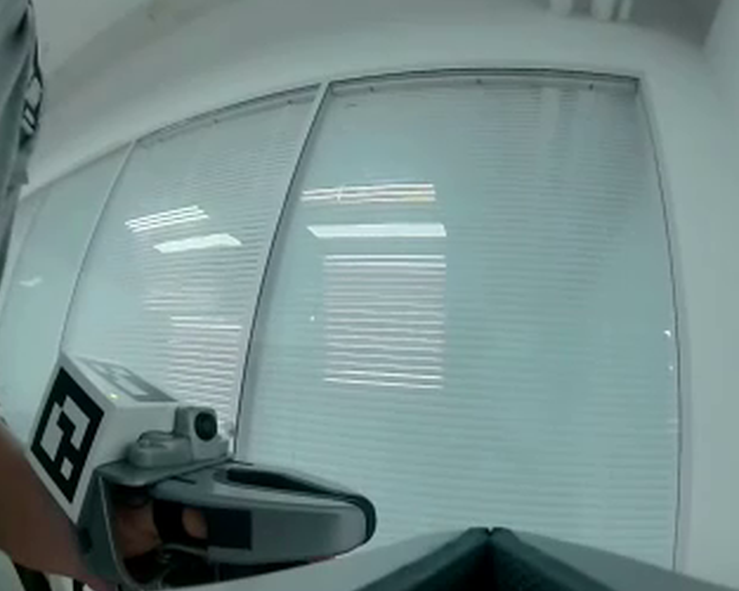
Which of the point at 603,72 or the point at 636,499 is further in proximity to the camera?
the point at 603,72

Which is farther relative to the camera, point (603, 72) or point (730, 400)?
point (603, 72)

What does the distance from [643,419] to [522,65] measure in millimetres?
1093

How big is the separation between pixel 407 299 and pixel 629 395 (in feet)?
1.803

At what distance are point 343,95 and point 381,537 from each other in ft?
4.377

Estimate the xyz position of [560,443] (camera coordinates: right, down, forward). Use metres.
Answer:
(0.375, 0.296, 0.604)

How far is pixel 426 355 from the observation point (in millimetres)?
783

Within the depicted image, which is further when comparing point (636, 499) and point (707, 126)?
point (707, 126)

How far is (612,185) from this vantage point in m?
0.767

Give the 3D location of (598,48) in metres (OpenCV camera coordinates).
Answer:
(0.685, -0.876, 0.946)

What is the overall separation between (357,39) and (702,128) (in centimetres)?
126.6

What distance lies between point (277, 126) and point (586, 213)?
3.481ft

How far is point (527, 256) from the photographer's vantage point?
779 millimetres

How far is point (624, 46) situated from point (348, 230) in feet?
3.656

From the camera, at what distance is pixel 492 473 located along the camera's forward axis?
2.086 feet

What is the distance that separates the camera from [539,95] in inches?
37.75

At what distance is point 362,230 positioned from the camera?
97.4 cm

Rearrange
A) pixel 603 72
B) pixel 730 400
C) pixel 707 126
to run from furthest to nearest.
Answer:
pixel 603 72, pixel 707 126, pixel 730 400

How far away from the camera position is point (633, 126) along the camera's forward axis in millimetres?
812

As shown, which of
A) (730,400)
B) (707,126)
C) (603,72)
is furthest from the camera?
(603,72)

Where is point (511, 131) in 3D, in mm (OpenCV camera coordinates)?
(371, -480, 937)

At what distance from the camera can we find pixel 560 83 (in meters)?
0.955

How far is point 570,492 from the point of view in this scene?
0.560m
